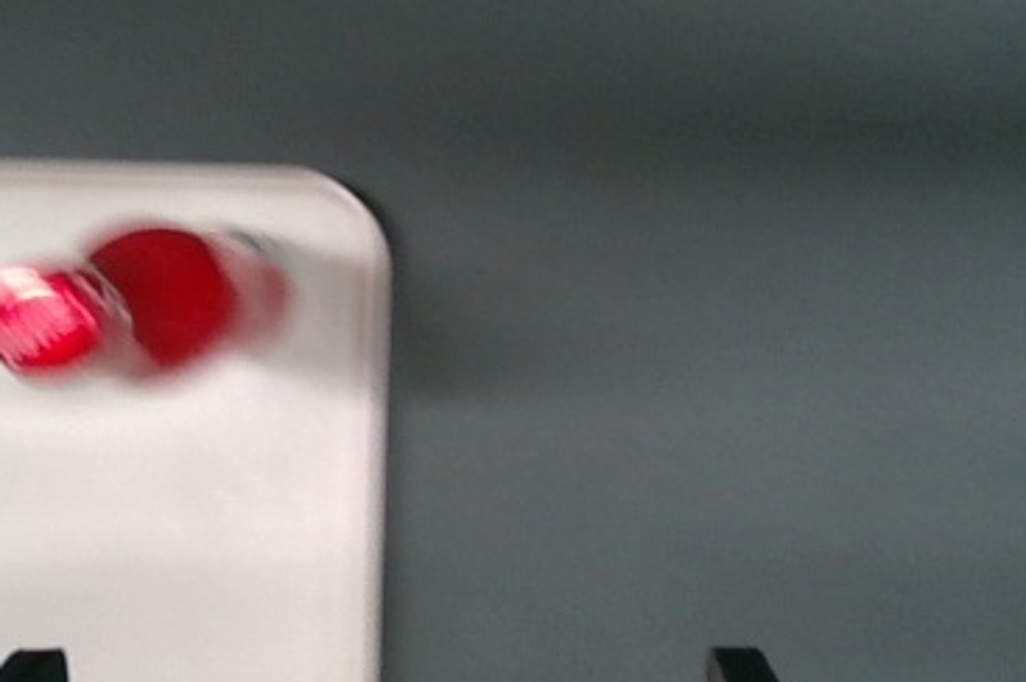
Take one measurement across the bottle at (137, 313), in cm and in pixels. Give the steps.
Actual span ~ 4.2 cm
Endpoints: (113, 236), (156, 372)
Span in the image = sqrt((156 - 113)**2 + (372 - 236)**2) = 143 px
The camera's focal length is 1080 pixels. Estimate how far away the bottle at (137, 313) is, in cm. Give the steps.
Distance = focal length * actual span / span in the image = 1080 * 4.2 / 143 = 31.7 cm
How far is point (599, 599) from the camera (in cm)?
44.4
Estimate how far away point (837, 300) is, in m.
0.44
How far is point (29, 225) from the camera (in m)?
0.44
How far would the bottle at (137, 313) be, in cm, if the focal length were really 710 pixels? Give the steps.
Distance = focal length * actual span / span in the image = 710 * 4.2 / 143 = 20.9 cm
